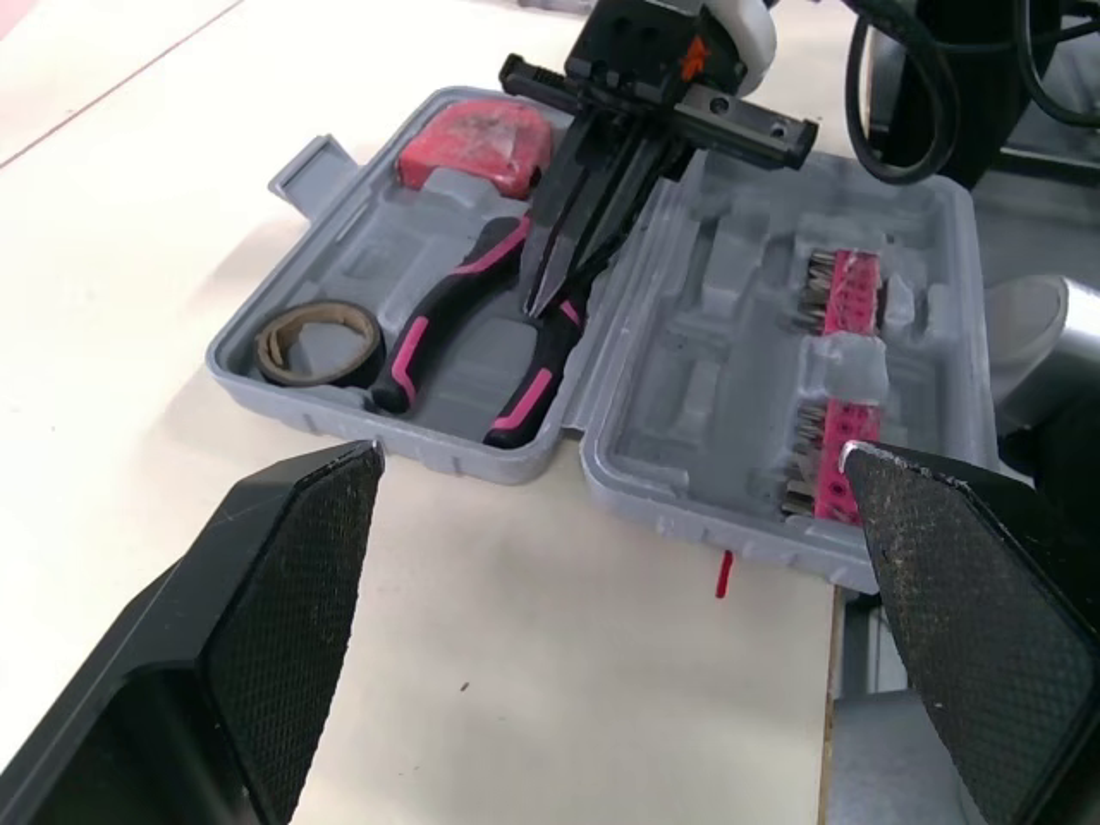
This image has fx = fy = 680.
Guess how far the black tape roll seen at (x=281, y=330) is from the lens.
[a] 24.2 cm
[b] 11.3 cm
a
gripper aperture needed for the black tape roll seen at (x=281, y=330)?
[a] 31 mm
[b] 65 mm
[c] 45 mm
c
